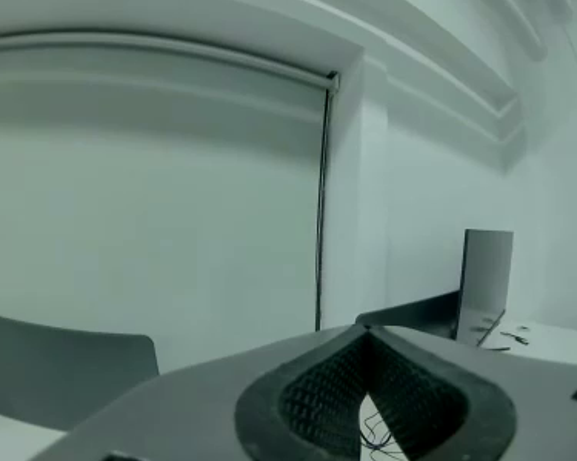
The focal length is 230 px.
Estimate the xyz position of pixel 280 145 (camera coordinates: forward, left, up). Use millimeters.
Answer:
(754, 34, 279)

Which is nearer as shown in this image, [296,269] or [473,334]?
[473,334]

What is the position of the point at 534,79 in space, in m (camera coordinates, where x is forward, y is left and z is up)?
(0.647, -1.309, 0.881)

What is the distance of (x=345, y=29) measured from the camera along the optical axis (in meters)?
0.574

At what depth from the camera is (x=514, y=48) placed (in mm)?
714

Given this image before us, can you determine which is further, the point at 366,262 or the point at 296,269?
the point at 296,269

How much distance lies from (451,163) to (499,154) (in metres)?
0.511

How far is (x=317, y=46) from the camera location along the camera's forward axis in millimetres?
633

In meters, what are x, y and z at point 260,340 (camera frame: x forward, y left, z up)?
(0.739, 0.101, -0.350)

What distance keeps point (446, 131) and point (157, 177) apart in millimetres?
1034

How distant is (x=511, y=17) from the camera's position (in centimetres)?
37.1

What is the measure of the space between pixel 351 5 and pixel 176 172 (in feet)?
2.632

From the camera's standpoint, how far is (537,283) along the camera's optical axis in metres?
0.725

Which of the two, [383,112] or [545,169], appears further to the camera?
[545,169]

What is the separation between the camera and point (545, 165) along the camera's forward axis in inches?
26.46

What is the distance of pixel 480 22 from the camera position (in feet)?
2.199

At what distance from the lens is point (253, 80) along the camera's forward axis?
0.724 meters

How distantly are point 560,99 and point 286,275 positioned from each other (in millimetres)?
1626

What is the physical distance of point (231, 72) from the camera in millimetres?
703

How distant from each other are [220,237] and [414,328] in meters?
0.624

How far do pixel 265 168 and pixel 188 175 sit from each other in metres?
0.230
